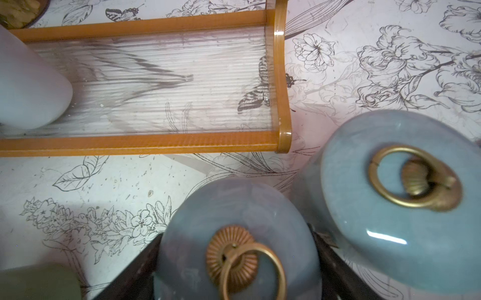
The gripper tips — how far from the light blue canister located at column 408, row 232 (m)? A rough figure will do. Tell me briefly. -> Something like 0.08 meters.
